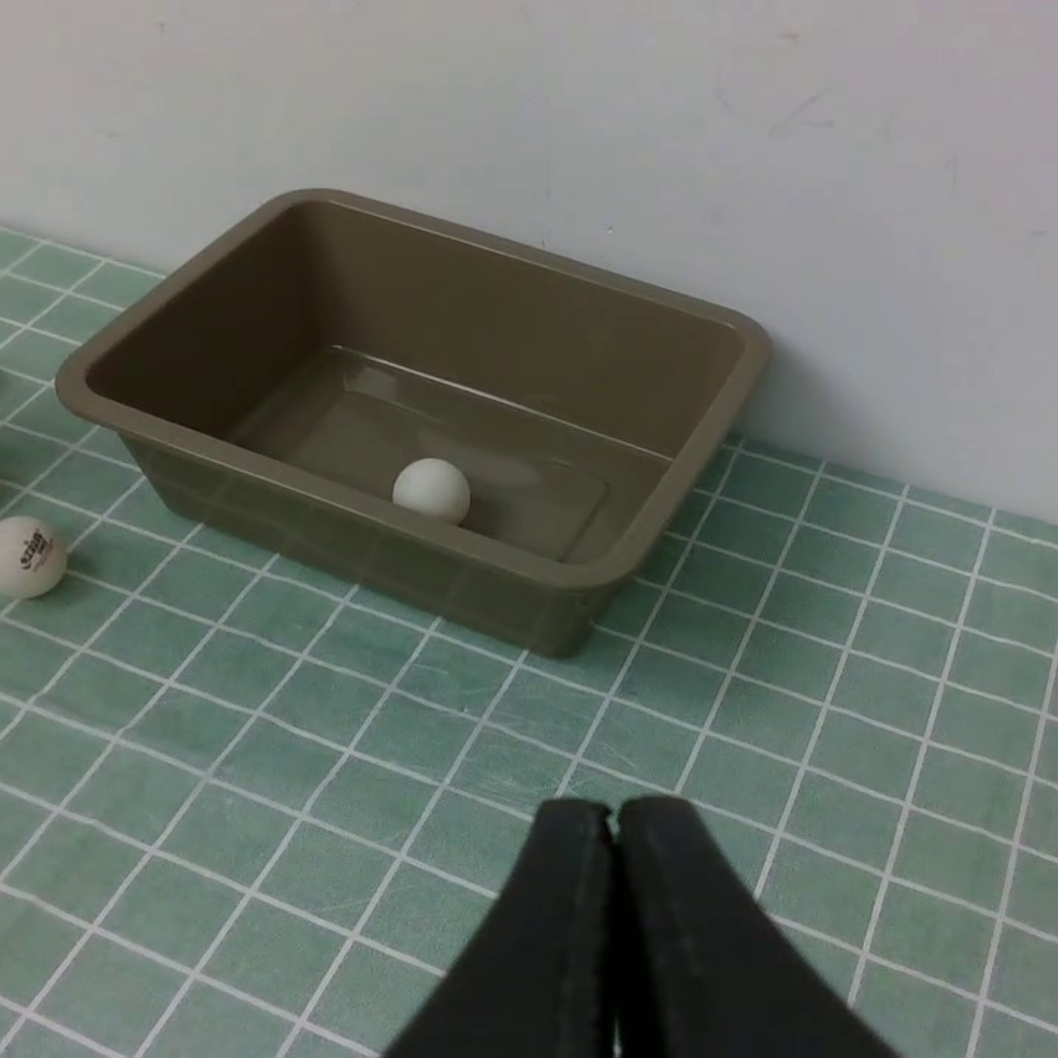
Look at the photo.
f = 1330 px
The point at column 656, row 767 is 0 millimetres above the tabletop.
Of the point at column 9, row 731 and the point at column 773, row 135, the point at column 9, row 731 is lower.
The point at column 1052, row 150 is 207 millimetres above the tabletop.
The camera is 498 millimetres above the tabletop.
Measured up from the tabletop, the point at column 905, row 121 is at 206 millimetres.
